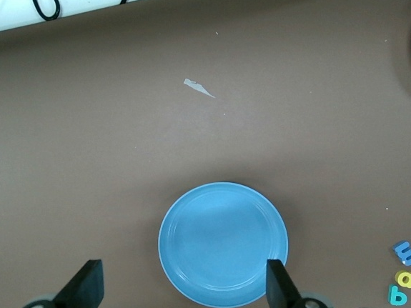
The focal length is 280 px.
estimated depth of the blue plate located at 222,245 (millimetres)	437
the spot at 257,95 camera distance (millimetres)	435
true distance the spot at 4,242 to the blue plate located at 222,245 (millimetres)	363
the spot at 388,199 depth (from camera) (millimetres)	435
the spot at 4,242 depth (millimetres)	452
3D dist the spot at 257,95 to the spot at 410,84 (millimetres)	236
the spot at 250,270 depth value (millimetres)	435
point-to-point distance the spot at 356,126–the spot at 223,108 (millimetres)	208
